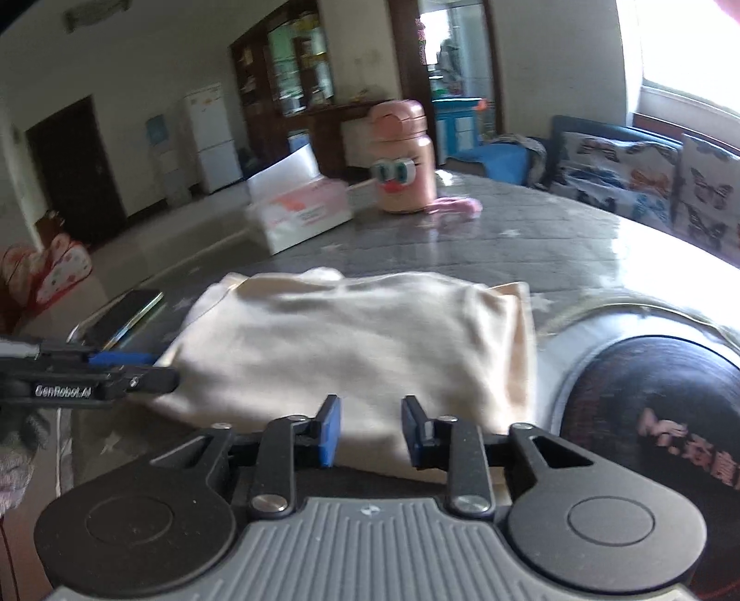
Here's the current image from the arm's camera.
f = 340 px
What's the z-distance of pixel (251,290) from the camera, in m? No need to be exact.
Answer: 0.29 metres
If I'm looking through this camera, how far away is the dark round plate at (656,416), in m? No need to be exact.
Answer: 0.16 metres
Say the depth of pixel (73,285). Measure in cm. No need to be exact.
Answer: 247 centimetres
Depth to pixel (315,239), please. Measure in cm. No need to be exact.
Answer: 42 centimetres
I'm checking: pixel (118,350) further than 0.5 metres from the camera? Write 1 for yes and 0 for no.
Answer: 0
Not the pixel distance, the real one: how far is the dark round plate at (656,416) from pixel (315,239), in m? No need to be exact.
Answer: 0.40 metres
